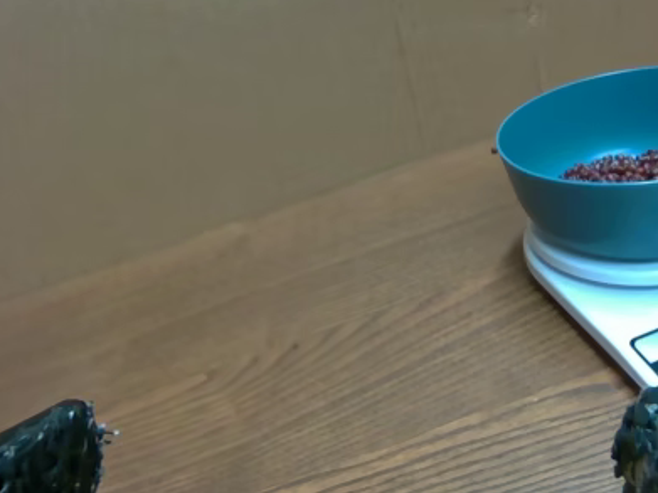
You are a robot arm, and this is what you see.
**Question:** Estimate the distance between the camera and the point at <91, 229>. Report lengths in inches. No need to be exact. Spell it out.
**Answer:** Twenty-four inches

**Question:** Please identify which of the point at <315, 142> and the point at <635, 354> is nearest the camera.
**Answer:** The point at <635, 354>

**Question:** How far away does the point at <201, 290> sit from the point where this was shot, in inches? No need to be exact. Spell it out.
**Answer:** Twenty inches

**Question:** How far from the point at <315, 142> is the point at <556, 478>, in inches? No need to be exact. Spell it out.
**Answer:** Seventeen inches

**Question:** What distance is there between the point at <382, 69> and the point at <271, 148>, in inches? No need to be exact. Spell it out.
**Answer:** Six inches

**Question:** What distance separates the point at <271, 148> from the camera, in inches? No need to be exact. Spell it out.
**Answer:** Twenty-four inches

